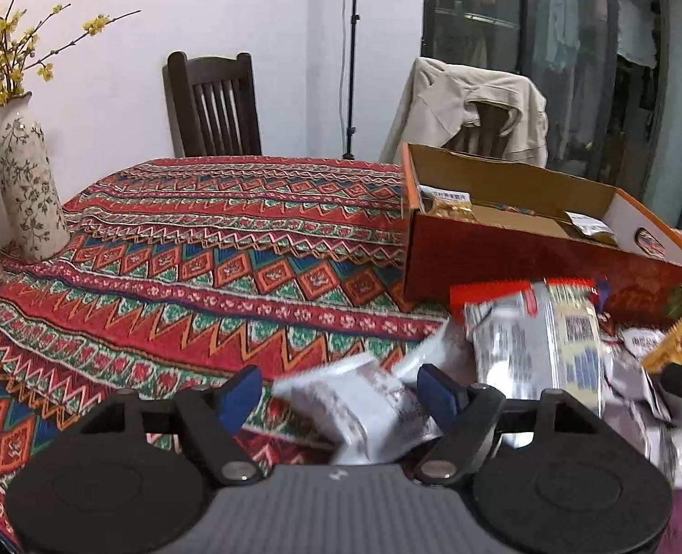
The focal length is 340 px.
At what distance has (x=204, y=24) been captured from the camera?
25.80 inches

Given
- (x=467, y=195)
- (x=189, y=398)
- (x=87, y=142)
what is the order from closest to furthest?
(x=189, y=398) < (x=467, y=195) < (x=87, y=142)

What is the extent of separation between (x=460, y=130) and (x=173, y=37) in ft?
3.04

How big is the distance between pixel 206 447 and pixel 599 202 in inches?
20.47

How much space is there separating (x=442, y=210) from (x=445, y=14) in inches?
73.27

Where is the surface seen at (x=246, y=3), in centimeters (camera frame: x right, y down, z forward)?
(-30.1, -88.2, 81.0)

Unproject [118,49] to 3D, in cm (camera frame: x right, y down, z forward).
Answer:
(-40.6, -42.2, 42.4)

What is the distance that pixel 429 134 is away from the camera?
3.433 ft

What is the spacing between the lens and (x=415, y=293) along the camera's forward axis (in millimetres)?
242

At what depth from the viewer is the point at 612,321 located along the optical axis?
225mm

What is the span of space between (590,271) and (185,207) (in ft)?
1.37

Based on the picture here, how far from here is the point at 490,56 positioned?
154.8 centimetres

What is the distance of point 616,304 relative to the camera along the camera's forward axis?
0.714 feet

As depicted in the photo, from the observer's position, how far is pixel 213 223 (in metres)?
0.34

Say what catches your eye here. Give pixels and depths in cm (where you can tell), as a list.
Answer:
- vase [27,188]
- white packet [357,412]: 13.5 cm
- desk [215,256]: 28.6 cm

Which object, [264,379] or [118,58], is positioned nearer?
[264,379]

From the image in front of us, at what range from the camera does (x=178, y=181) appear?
1.519 ft

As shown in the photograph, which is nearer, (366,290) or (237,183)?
(366,290)
